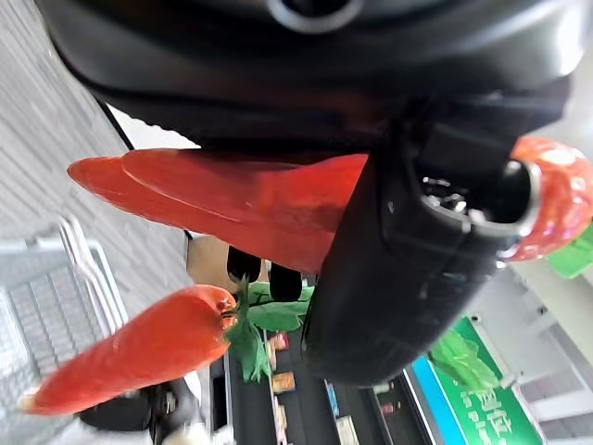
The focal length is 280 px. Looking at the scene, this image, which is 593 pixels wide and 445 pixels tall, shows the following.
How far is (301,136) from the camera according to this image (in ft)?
0.225

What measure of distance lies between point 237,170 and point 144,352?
155mm

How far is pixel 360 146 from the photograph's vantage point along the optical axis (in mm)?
68

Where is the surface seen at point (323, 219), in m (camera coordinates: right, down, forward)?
(0.004, -0.005, 0.082)

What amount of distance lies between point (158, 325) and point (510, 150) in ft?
0.650

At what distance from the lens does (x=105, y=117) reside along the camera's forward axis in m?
1.678

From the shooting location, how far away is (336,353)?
3.29 inches

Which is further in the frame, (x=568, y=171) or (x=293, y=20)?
(x=568, y=171)

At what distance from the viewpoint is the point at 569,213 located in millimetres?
79

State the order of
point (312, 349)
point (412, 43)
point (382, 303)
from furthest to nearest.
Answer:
point (312, 349) > point (382, 303) > point (412, 43)

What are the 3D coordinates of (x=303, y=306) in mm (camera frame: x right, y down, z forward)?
(-3, 31, 124)

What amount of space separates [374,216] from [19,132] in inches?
60.09

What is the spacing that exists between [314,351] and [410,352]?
0.031 metres

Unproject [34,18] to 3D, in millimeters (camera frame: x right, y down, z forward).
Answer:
(-1266, -999, 1217)

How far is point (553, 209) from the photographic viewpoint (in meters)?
0.078

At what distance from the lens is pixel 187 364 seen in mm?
175

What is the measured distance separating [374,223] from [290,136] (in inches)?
1.19

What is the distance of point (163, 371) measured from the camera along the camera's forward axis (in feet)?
0.584

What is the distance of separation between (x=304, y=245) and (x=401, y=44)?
0.058 m

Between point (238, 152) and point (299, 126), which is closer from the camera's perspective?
point (299, 126)

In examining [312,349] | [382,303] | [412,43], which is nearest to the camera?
[412,43]

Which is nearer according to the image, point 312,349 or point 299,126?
point 299,126

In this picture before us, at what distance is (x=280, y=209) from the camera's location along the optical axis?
3.45 inches
